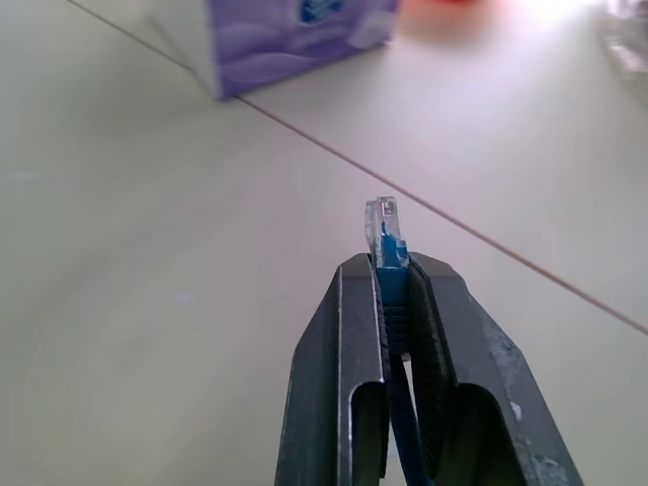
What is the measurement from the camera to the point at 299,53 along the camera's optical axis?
24.3 centimetres

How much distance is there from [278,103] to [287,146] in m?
0.037

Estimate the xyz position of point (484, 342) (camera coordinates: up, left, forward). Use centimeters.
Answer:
(-1.6, -2.7, 6.4)

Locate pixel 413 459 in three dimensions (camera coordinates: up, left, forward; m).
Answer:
(-0.039, -0.017, 0.072)

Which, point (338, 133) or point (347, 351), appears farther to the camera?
point (338, 133)

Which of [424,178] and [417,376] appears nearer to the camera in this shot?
[417,376]

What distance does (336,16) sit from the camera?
9.57 inches

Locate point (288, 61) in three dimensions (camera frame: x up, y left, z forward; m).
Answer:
(0.111, 0.019, 0.242)

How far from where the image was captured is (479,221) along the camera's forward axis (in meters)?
0.197

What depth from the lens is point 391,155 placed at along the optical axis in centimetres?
21.6

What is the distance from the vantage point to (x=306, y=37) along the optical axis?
23.8cm

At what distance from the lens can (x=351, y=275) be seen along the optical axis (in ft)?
0.256

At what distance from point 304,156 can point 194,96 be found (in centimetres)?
7.3

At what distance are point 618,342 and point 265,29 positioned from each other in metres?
0.229

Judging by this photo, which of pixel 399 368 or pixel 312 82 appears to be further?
pixel 312 82

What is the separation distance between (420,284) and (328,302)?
0.018 meters

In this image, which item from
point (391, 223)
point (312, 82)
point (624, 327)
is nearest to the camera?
point (391, 223)

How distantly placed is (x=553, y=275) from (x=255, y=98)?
181 millimetres

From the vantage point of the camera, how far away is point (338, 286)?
0.075 metres

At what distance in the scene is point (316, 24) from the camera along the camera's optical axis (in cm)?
23.7

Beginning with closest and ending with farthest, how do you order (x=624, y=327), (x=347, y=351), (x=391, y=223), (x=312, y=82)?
(x=347, y=351)
(x=391, y=223)
(x=624, y=327)
(x=312, y=82)

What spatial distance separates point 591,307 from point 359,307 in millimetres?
158

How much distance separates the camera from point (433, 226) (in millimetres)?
191
